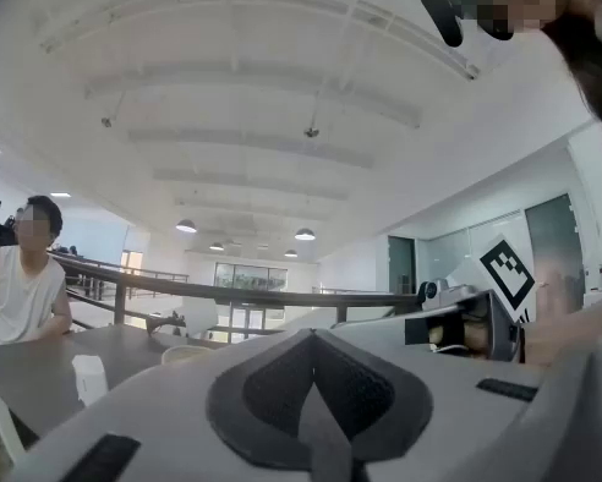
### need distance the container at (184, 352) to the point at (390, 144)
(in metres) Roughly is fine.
Somewhere around 3.82 metres.

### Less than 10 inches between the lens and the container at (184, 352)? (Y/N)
N

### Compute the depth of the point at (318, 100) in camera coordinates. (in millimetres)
About 2279 millimetres.

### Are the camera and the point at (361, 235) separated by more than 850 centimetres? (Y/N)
N

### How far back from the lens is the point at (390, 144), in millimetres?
About 2935 millimetres.

